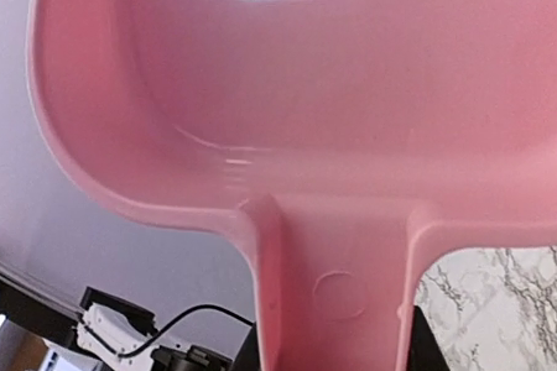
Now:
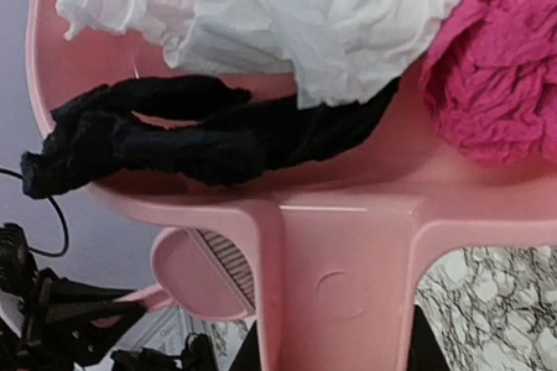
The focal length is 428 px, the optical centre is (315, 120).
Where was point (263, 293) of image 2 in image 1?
moved
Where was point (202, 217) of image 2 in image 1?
moved
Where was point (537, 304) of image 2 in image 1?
out of view
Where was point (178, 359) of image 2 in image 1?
out of view
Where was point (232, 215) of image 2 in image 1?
moved
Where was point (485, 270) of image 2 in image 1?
out of view
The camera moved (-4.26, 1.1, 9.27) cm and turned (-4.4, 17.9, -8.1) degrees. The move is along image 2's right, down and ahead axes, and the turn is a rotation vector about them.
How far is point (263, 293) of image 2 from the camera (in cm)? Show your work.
In image 1: it moved, so can't triangulate
Estimated depth ≈ 6.7 cm
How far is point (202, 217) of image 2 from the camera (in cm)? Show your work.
In image 1: it moved, so can't triangulate
Estimated depth ≈ 6.9 cm
